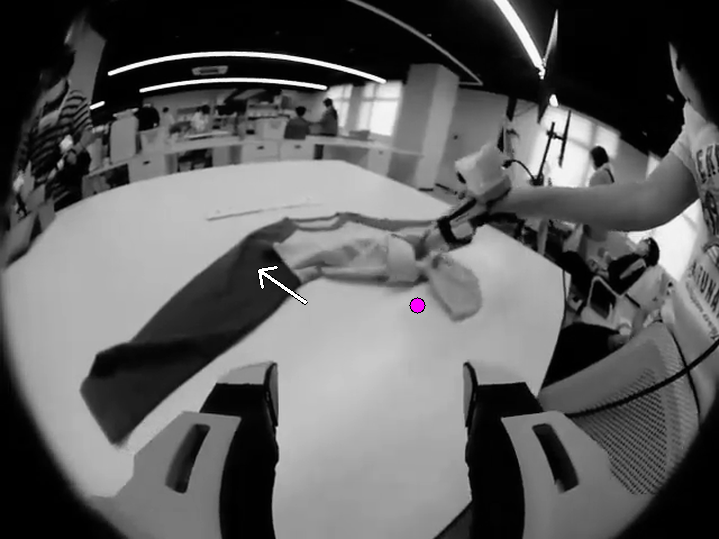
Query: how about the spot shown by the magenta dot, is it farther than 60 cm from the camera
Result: Nope
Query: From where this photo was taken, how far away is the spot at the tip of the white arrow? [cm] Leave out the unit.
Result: 30.0
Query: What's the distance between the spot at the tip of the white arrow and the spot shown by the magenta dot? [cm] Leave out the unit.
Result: 21.7
